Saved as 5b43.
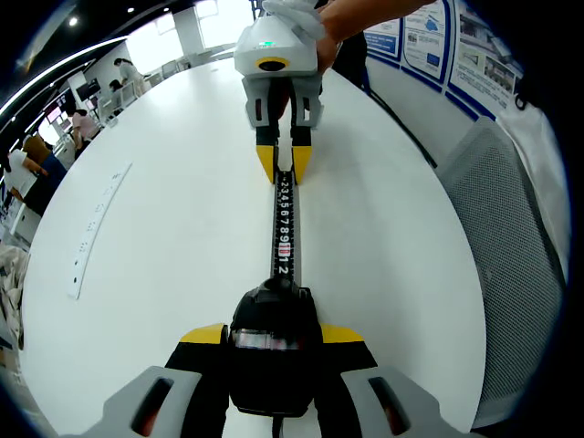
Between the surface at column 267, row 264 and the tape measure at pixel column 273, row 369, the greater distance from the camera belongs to the surface at column 267, row 264.
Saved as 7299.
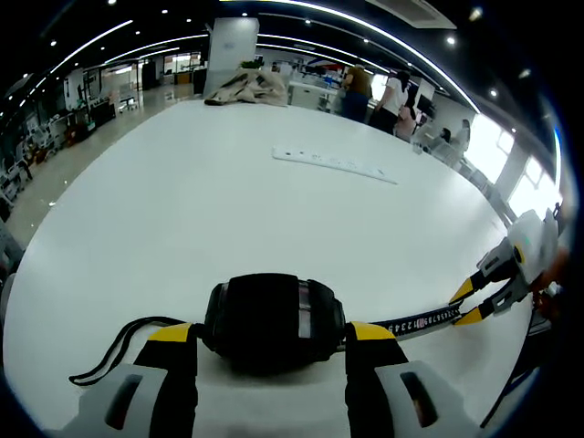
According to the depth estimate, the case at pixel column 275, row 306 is 8.3 cm from the camera.
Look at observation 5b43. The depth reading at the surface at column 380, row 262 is 17.3 cm.
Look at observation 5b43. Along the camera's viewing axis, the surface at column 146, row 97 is 71.8 cm out.
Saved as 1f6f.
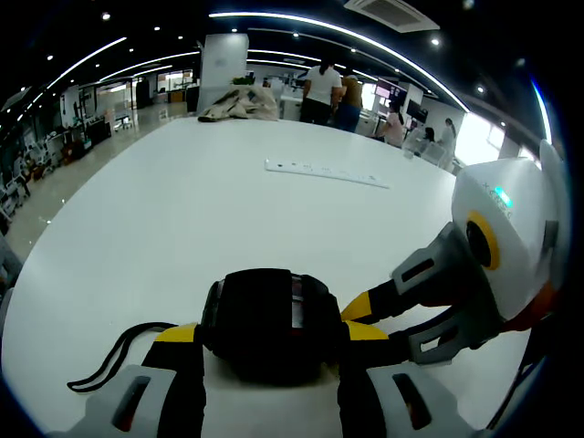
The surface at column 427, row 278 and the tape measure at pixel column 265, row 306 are 10.9 cm apart.
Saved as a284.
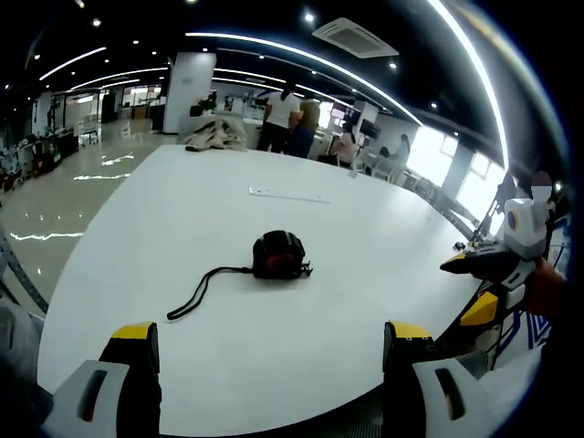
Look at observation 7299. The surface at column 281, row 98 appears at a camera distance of 74.2 cm.
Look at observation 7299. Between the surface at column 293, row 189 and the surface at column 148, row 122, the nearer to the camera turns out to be the surface at column 293, row 189.
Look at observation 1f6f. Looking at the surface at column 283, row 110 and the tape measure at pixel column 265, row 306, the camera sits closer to the tape measure at pixel column 265, row 306.
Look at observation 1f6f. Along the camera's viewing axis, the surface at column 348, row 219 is 28.7 cm out.
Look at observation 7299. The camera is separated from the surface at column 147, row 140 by 36.0 cm.
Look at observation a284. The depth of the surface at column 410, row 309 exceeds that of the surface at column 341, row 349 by 9.3 cm.
